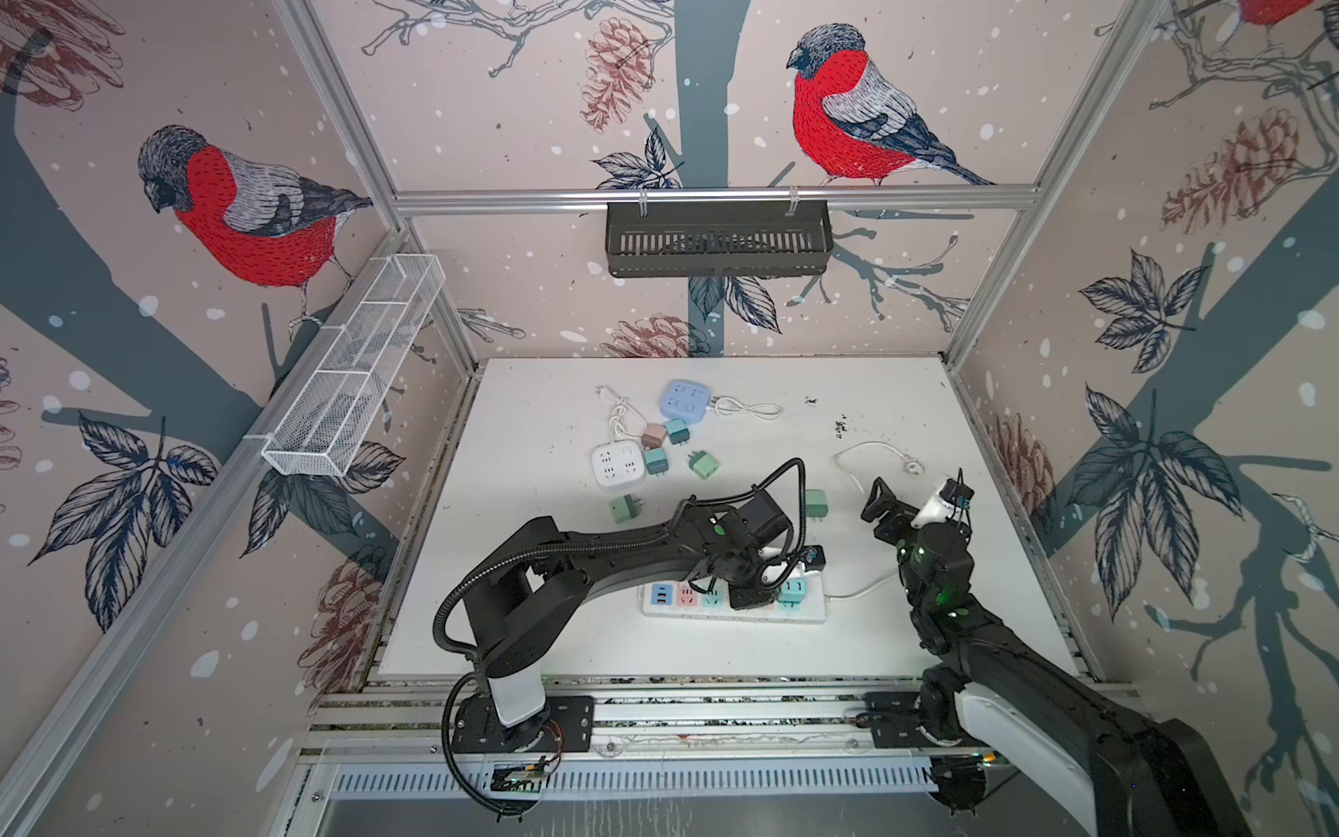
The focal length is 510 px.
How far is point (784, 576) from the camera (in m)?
0.698
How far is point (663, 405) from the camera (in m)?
1.125
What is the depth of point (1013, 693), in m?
0.545
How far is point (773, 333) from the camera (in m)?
1.231
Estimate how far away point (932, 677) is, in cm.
68.0
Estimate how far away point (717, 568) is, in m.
0.613
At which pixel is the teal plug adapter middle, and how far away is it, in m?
(657, 462), 1.024 m
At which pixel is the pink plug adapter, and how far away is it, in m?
(655, 432), 1.080 m
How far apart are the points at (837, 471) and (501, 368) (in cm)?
81.7
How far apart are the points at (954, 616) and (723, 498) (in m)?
0.327
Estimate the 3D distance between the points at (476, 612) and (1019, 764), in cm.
60.0
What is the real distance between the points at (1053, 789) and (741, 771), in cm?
37.8
